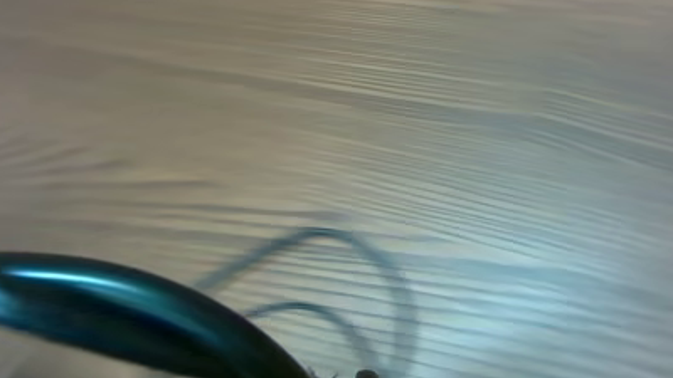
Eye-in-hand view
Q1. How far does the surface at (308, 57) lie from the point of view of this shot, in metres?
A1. 0.441 m

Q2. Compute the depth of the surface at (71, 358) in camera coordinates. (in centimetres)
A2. 40.2 cm

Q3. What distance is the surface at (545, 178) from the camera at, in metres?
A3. 0.366 m

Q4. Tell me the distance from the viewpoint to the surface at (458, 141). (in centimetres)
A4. 38.9 cm

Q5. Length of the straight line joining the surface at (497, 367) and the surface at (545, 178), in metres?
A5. 0.129 m

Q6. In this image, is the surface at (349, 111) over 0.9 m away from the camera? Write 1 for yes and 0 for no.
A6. 0

